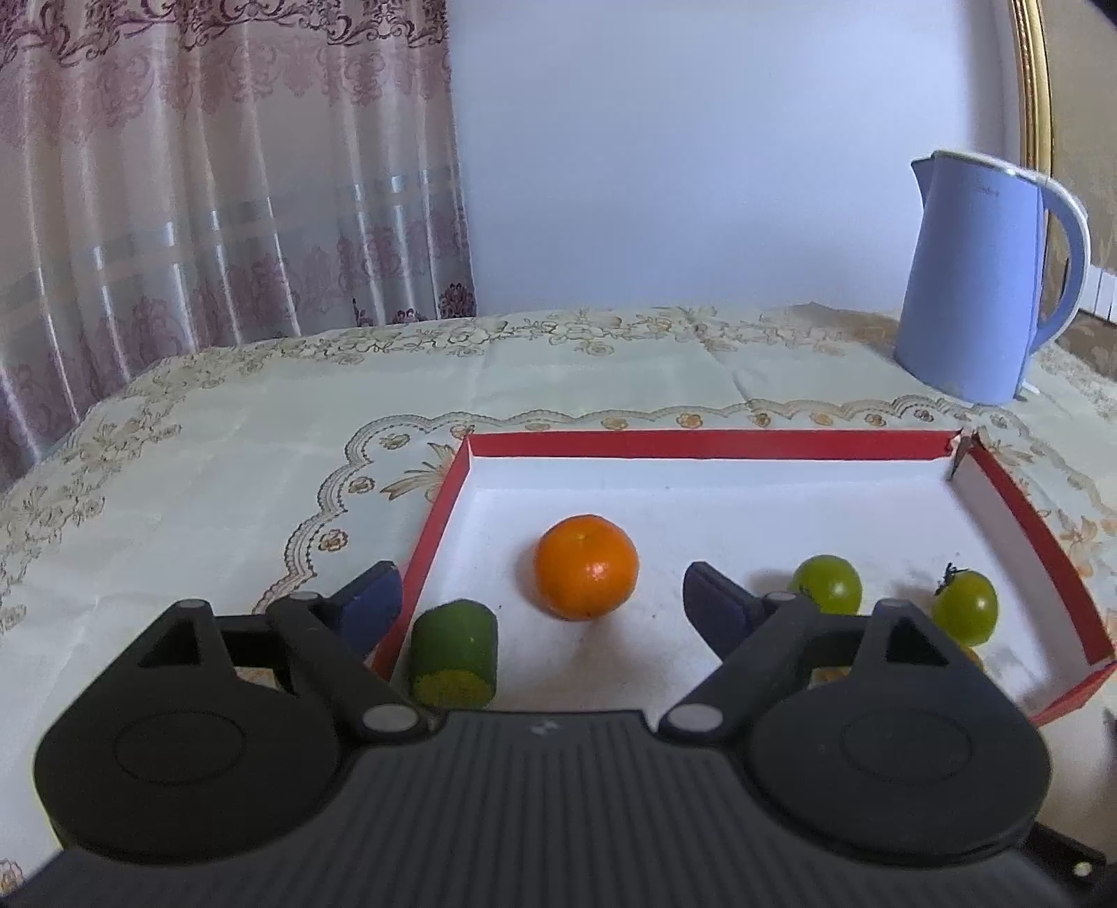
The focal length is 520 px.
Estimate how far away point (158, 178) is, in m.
0.549
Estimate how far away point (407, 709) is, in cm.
6.3
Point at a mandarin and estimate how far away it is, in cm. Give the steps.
Position in the image: (586, 566)
Edges: (532, 567), (639, 567)
Size in pixels = 639 - 532 = 107 px
Real size ≈ 4.4 cm
Distance from the camera = focal length × real size / size in pixels = 520 × 4.4 / 107 = 21.4 cm
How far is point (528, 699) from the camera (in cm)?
18.1
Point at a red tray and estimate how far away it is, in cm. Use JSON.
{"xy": [698, 445], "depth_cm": 27.7}
